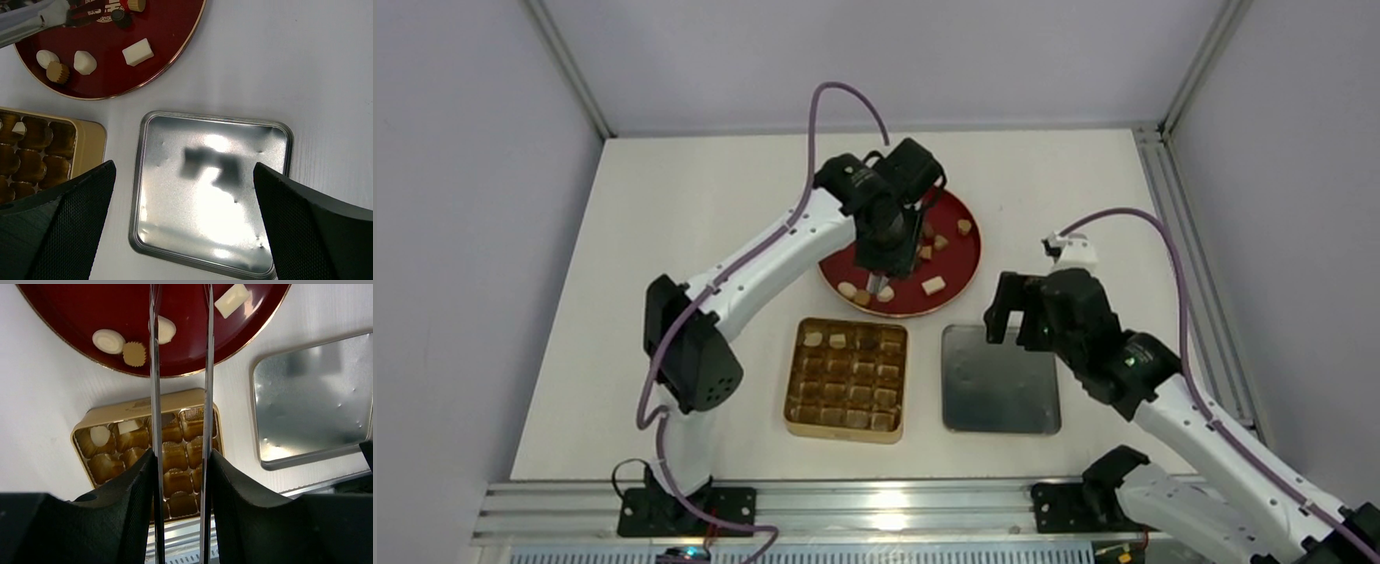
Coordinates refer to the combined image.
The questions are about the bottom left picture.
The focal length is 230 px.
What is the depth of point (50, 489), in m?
0.373
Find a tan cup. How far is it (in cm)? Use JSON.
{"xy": [135, 354], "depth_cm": 26.8}
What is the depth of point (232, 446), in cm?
35.9
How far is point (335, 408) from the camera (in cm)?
34.0
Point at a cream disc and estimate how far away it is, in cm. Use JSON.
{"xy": [108, 340], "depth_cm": 26.4}
